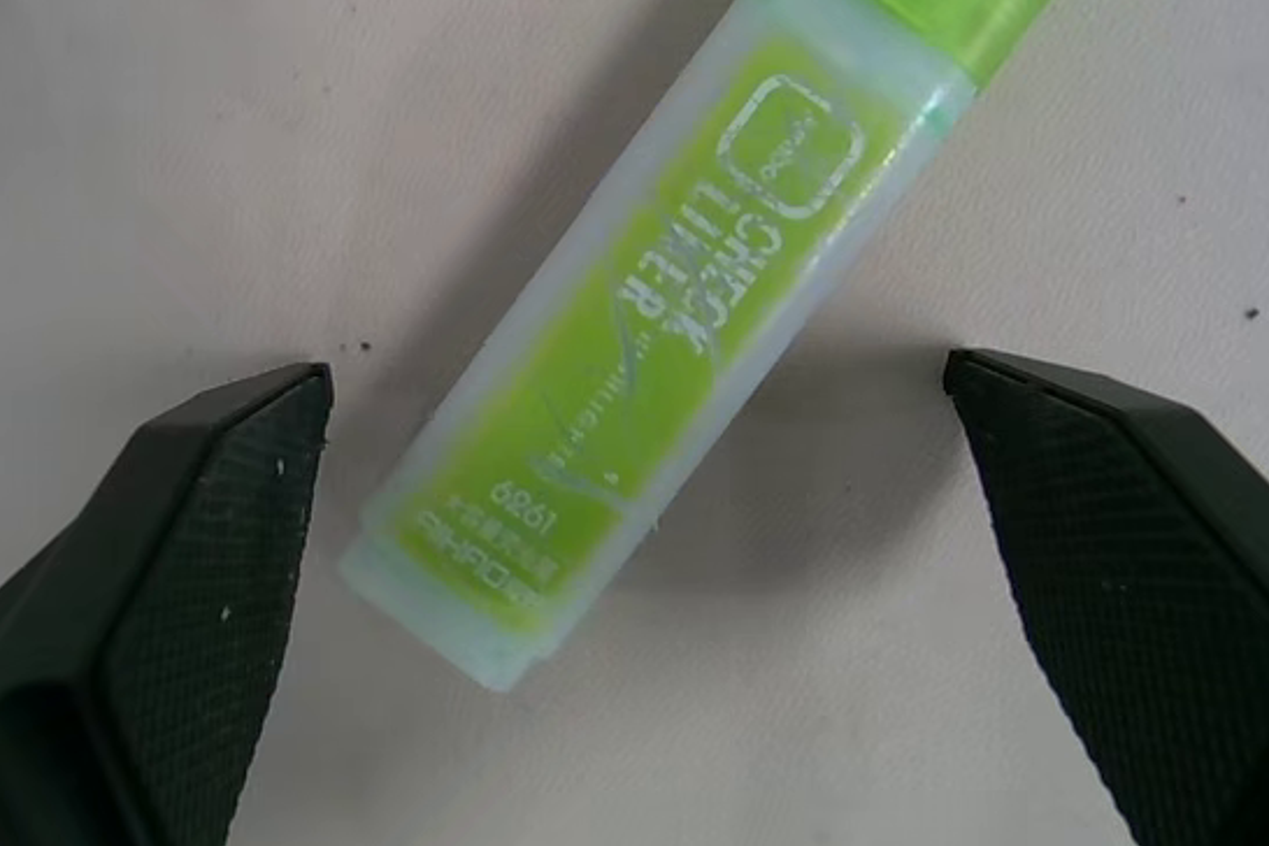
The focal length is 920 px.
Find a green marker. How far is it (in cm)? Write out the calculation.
Pixel: (735, 247)
Edge pixels: (660, 105), (853, 250)
Apparent span = √((853 − 660)² + (250 − 105)²) = 241 px
Real span ≈ 2.2 cm
Depth = focal length × real span / apparent span = 920 × 2.2 / 241 = 8.4 cm
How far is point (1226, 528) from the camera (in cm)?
6.2
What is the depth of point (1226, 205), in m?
0.098
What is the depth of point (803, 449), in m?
0.100
